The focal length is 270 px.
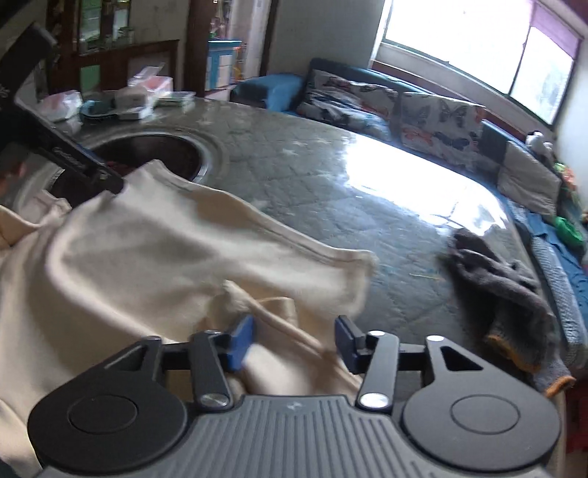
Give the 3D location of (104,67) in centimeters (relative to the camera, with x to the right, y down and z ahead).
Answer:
(-164.4, -161.1, 149.4)

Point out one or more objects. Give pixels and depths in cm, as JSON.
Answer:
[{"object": "crumpled grey garment", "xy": [507, 287], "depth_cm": 18.7}, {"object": "folded cream sleeve", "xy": [272, 316], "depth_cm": 14.1}]

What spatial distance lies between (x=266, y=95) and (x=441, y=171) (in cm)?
109.3

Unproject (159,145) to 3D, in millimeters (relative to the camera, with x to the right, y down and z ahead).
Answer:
(-200, -161, 346)

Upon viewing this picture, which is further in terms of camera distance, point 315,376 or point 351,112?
point 351,112

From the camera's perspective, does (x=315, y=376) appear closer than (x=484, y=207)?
Yes

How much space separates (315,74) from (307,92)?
0.604 ft

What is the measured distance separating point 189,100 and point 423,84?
2025 millimetres

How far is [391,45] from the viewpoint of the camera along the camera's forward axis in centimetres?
184.8

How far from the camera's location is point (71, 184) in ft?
0.839

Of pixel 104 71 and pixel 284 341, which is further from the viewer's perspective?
pixel 104 71

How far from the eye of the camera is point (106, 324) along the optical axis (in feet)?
0.404

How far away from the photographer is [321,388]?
0.132 metres

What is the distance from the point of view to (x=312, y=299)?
0.557 feet

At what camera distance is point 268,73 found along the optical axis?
184.2cm

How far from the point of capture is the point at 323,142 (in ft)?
1.396

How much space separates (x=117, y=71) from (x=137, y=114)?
2.101 m

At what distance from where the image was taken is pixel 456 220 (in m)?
0.332
